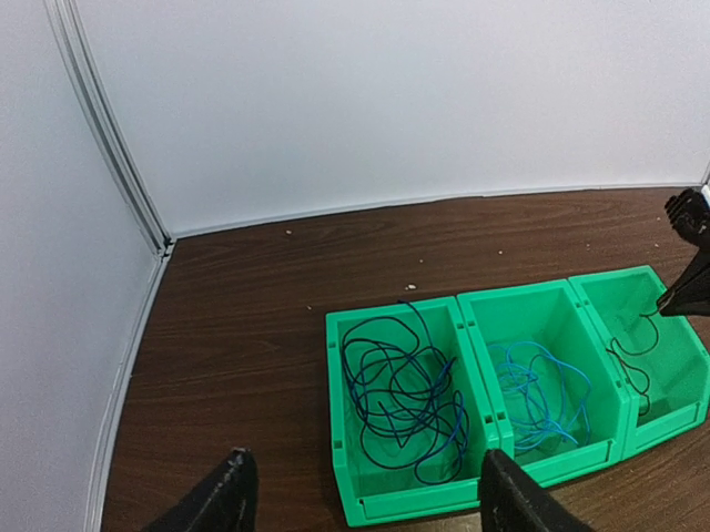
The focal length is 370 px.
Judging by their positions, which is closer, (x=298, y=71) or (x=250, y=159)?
(x=298, y=71)

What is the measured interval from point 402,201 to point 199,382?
15.98 inches

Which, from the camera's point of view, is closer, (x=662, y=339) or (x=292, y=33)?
(x=662, y=339)

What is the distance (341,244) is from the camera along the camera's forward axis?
52.5cm

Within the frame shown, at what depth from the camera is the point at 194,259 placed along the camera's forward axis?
0.533 meters

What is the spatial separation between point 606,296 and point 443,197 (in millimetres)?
311

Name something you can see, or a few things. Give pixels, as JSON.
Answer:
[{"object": "bins", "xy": [477, 321]}, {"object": "dark cable", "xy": [399, 388]}]

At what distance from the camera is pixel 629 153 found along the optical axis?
1.853ft

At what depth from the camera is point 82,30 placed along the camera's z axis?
33.6 centimetres

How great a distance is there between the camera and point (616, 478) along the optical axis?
26.3cm

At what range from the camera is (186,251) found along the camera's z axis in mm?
550

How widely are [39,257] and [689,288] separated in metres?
0.649

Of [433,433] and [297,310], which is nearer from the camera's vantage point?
[433,433]

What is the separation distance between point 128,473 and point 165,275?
0.305 metres

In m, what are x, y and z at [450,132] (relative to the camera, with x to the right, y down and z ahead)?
(0.132, -0.221, 0.532)

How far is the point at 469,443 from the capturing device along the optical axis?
283mm

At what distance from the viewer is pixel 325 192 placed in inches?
23.25

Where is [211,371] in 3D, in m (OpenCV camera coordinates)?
(-0.174, 0.108, 0.392)
